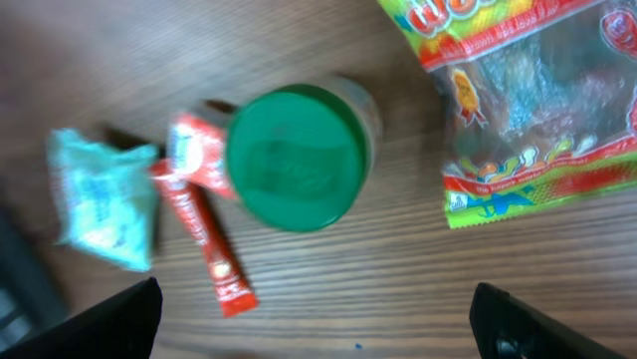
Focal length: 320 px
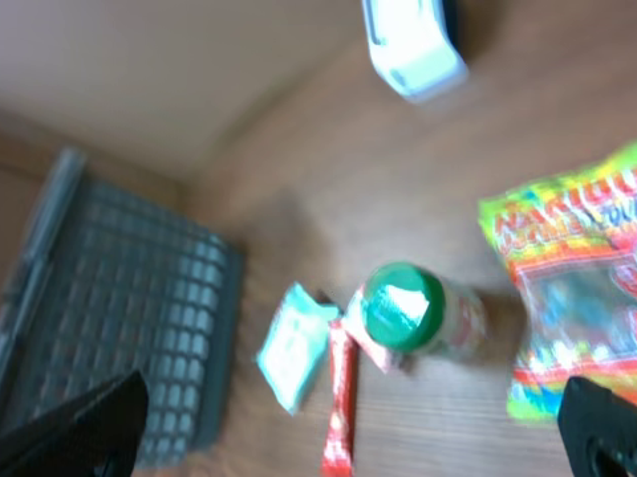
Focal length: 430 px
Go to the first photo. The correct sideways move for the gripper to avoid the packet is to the right.
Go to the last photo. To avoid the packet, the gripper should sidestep left.
